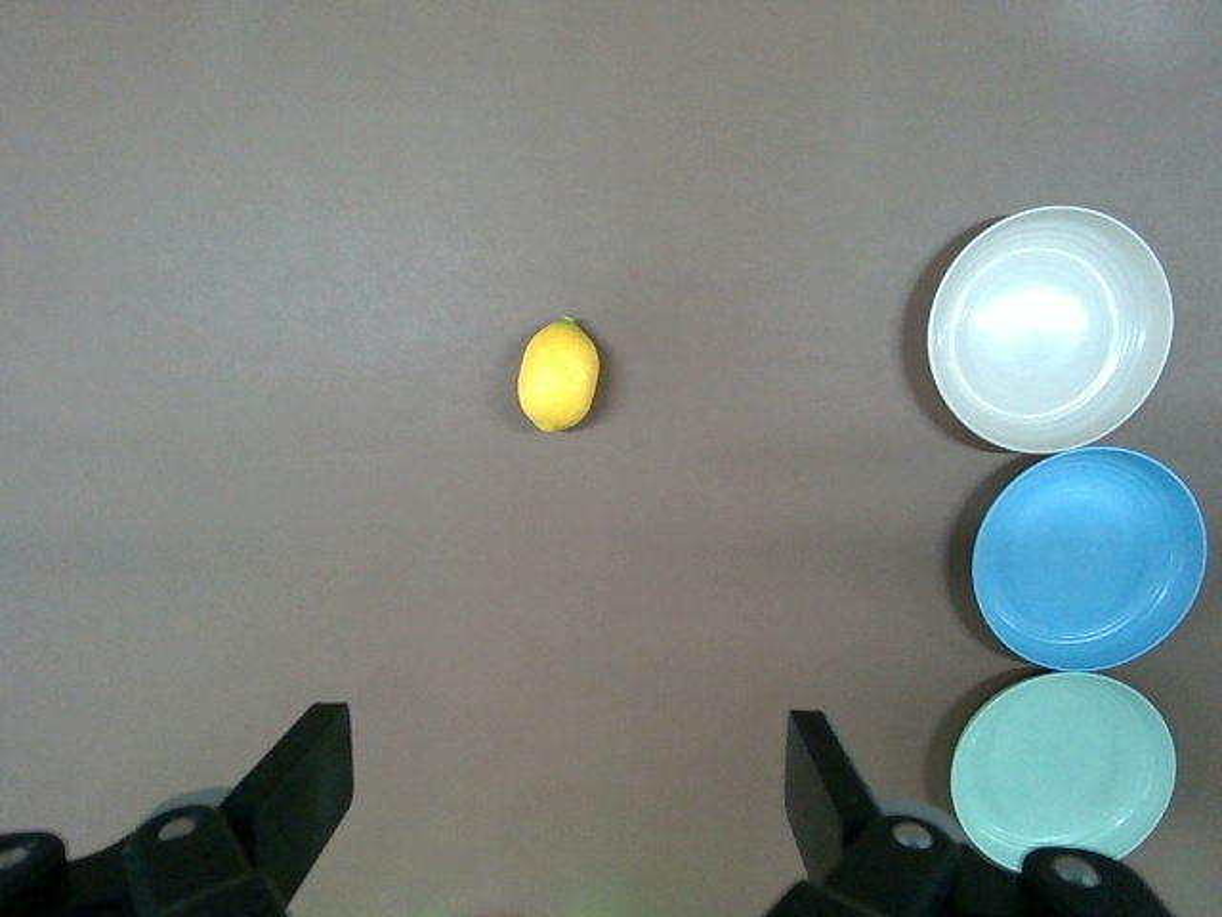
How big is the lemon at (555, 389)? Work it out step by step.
Physical size ≈ 9.3 cm
Opposite edges: (547, 431), (570, 317)
Size in the image = √((570 - 547)² + (431 - 317)²) = 116 px
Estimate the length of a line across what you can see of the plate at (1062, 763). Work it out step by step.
Physical size ≈ 20.1 cm
Opposite edges: (952, 781), (1174, 756)
Size in the image = √((1174 - 952)² + (781 - 756)²) = 223 px
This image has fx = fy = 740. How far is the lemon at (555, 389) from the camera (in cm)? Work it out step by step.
Distance = focal length × physical size / size in the image = 740 × 9.3 / 116 = 59.3 cm
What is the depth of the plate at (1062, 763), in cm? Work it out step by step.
Distance = focal length × physical size / size in the image = 740 × 20.1 / 223 = 66.7 cm
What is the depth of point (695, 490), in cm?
64.4
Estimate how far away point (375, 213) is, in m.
0.610
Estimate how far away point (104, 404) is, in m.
0.637
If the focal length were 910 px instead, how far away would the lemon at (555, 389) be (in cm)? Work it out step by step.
Distance = focal length × physical size / size in the image = 910 × 9.3 / 116 = 73.0 cm
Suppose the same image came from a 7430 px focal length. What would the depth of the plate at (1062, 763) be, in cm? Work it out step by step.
Distance = focal length × physical size / size in the image = 7430 × 20.1 / 223 = 669.7 cm
